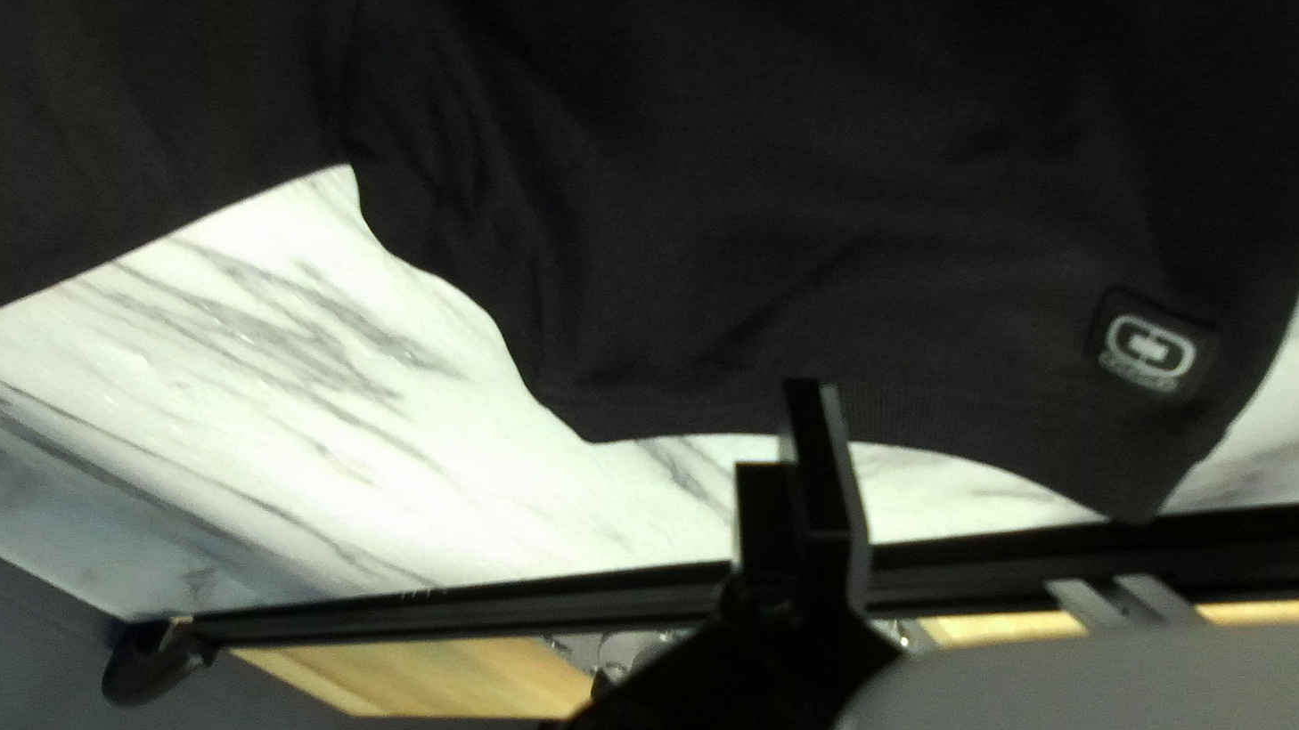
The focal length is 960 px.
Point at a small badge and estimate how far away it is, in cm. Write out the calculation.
Location: (1150, 347)
Opposite edges: (1094, 321), (1204, 372)
Size in the image = √((1204 − 1094)² + (372 − 321)²) = 121 px
True size ≈ 2.3 cm
Distance from the camera = focal length × true size / size in the image = 960 × 2.3 / 121 = 18.2 cm
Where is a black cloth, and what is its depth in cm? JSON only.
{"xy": [924, 160], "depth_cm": 17.3}
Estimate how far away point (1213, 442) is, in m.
0.199
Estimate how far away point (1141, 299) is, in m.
0.184
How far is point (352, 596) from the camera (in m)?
0.448
